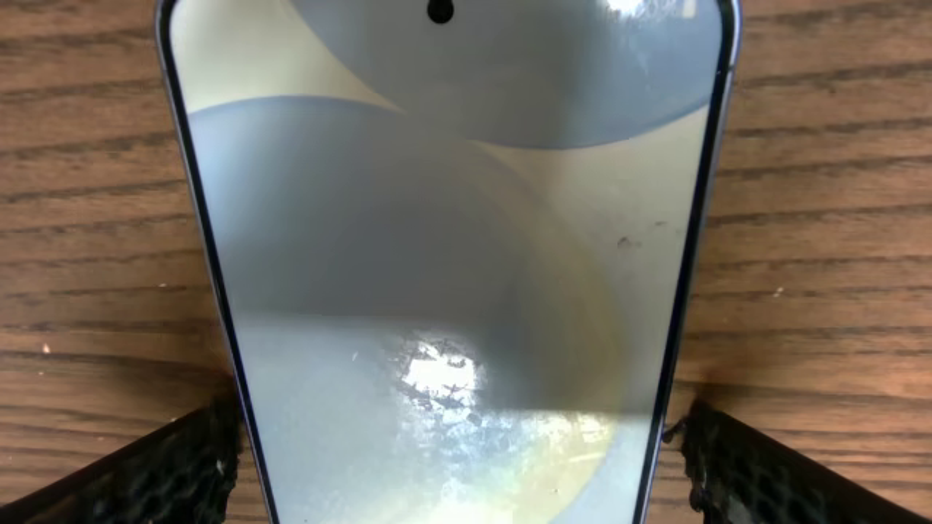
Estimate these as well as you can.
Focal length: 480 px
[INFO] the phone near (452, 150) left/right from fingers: 0.001 meters to the left
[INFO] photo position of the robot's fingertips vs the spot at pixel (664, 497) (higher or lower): higher
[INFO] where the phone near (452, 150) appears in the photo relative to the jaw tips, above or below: above
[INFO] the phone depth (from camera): 0.066 meters
